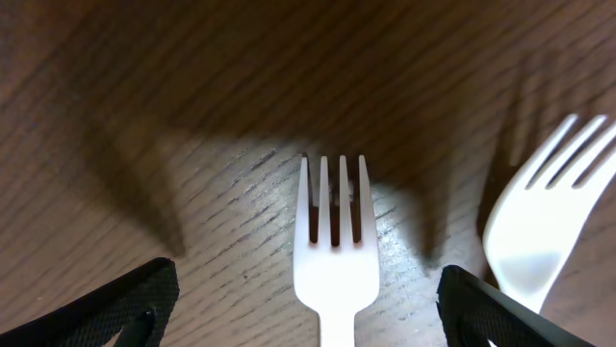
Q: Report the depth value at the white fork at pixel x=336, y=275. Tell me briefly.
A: Around 8.9 cm.
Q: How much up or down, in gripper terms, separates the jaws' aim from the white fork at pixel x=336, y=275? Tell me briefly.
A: Estimate: 0.7 cm up.
